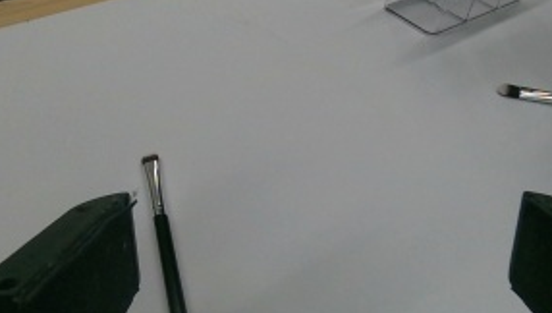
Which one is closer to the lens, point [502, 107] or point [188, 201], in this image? point [188, 201]
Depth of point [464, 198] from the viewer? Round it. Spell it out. nine inches
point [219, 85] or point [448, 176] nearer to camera point [448, 176]
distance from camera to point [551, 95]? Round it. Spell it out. twelve inches
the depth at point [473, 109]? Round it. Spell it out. eleven inches
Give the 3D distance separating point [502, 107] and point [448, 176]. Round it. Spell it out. three inches
